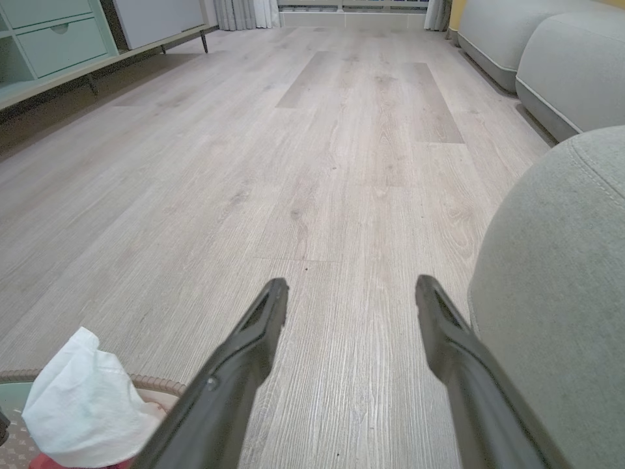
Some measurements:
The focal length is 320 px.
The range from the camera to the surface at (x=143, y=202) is 902 mm.
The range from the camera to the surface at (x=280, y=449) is 411 mm.
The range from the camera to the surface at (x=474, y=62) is 1997 mm.
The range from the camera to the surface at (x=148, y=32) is 1770 mm.
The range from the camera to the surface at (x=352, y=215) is 787 mm.
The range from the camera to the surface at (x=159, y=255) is 729 mm.
